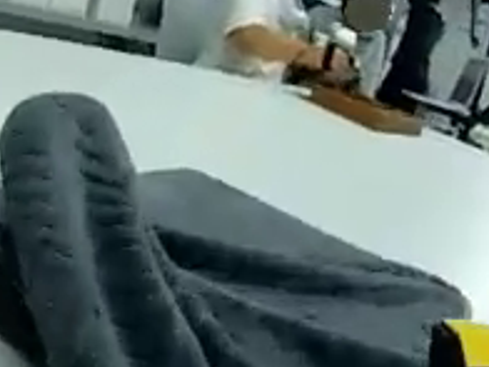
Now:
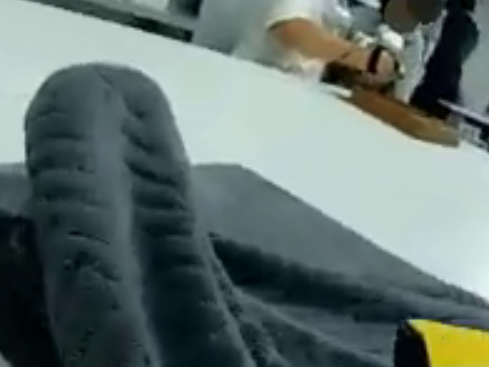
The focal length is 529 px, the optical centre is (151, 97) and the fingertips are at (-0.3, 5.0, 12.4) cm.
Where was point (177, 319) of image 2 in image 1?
[122, 287]
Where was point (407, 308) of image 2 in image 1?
[344, 280]
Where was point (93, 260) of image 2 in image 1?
[53, 244]
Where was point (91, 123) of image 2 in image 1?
[48, 141]
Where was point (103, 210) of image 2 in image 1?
[60, 208]
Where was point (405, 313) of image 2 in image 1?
[341, 285]
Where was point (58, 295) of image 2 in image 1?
[29, 275]
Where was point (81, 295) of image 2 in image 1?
[44, 272]
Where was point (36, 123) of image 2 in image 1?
[5, 145]
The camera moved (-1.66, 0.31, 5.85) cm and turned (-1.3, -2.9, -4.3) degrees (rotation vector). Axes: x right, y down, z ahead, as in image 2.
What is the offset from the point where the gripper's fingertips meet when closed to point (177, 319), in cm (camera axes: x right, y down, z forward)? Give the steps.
Match in image 1: (122, 287)
Lens distortion: large, but it mostly cancels out here
Corrected for the turn = (122, 287) rotated by (1.3, 2.9, 4.3) degrees = (135, 271)
Disparity in y = 271 - 319 = -48 px
Pixels from centre = 271 - 97 = 174 px
Depth = (focal length * move down - pixels from centre * move ahead) / disparity = (529 * 0.31 - 174 * 5.85) / (-48) = (163.99 - 1017.9) / (-48) = -853.91 / (-48) = 17.8 cm
Right of the camera ~ 0.9 cm
Down from the camera ~ 7.9 cm
Offset = (right, down, depth) - fingertips = (0.9, 7.9, 17.8) - (-0.3, 5.0, 12.4) = (1.2, 2.9, 5.4) cm
Between the fingers? no
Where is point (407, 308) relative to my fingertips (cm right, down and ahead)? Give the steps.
Match in image 1: (344, 280)
Lens distortion: too large to triangulate
Depth ~ 29.3 cm
Right of the camera ~ 16.5 cm
Down from the camera ~ 13.6 cm
Offset = (right, down, depth) - fingertips = (16.5, 13.6, 29.3) - (-0.3, 5.0, 12.4) = (16.8, 8.6, 16.9) cm
Between the fingers? no
